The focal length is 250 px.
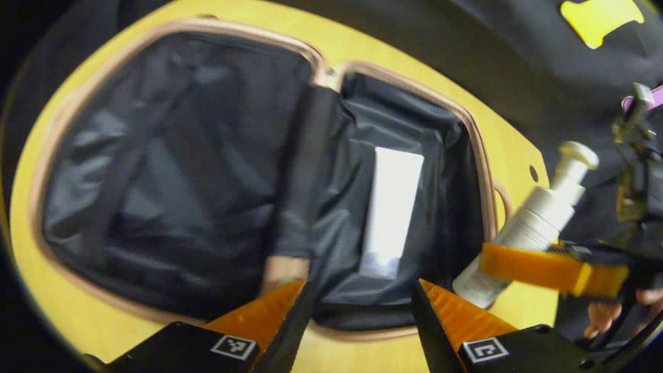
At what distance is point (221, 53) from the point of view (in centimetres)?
20.6

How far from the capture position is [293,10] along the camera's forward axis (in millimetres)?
339

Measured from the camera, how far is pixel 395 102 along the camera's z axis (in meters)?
0.282

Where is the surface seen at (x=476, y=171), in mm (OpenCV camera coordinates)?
(186, -22, 270)

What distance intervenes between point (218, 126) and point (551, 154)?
0.886 m

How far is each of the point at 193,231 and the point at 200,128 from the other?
99mm

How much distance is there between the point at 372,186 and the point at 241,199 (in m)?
0.139

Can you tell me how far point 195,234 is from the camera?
17.1 cm

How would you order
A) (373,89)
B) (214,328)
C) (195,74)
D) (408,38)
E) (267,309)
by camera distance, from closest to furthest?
(214,328), (267,309), (195,74), (373,89), (408,38)

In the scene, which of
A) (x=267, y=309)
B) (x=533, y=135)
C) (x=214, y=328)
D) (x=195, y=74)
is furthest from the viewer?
(x=533, y=135)

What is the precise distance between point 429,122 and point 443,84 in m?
0.207

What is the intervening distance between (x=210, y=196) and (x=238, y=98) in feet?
0.348

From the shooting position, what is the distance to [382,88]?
0.267m

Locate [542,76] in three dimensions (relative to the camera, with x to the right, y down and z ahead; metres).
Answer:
(0.424, -0.268, 0.305)

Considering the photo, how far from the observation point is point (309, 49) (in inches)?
9.32

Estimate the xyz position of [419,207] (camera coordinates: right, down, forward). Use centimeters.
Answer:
(10.9, 3.0, 28.5)

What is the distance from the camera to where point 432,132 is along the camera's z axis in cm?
31.6

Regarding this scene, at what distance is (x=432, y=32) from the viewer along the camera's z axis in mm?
318

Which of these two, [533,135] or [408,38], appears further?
[533,135]

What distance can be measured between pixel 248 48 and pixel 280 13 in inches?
8.29

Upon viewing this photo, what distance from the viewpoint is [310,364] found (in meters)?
0.193

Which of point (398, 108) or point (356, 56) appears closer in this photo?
point (398, 108)

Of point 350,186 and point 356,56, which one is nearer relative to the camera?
point 350,186
